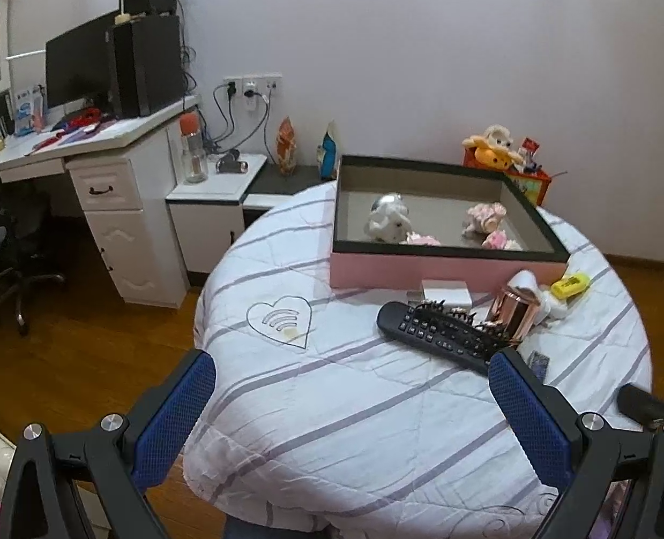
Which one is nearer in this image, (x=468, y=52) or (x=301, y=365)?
(x=301, y=365)

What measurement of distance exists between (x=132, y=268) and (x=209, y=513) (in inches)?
35.46

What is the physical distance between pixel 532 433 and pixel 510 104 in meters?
1.428

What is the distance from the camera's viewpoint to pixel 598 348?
270mm

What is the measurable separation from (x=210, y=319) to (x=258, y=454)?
14.9cm

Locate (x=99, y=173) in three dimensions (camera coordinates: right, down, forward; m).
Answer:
(-0.751, -0.298, 0.836)

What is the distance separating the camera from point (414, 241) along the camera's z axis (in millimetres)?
366

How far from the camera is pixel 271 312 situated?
31.6 centimetres

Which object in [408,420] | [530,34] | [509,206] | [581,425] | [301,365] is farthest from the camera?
[530,34]

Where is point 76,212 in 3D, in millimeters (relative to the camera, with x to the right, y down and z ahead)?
(-1636, -337, 1615)

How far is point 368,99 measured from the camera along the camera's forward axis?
3.830ft

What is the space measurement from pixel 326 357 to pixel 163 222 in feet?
3.383

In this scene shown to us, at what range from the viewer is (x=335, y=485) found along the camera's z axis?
197 mm

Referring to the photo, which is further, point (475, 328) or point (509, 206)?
point (509, 206)

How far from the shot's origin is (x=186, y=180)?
1141 mm

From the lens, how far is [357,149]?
1301 mm

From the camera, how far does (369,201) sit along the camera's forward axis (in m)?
0.487

